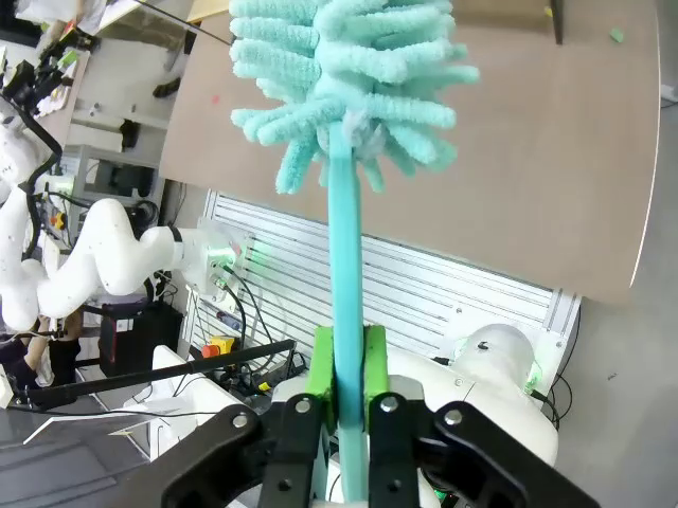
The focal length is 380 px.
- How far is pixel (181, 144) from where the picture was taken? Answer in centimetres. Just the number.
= 99.6
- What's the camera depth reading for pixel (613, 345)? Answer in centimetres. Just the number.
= 113.1
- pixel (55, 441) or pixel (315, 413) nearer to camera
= pixel (315, 413)
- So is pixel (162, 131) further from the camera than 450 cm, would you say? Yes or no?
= No
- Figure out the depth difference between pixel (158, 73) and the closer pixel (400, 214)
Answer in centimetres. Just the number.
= 205.8
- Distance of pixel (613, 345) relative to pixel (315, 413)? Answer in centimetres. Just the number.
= 148.0
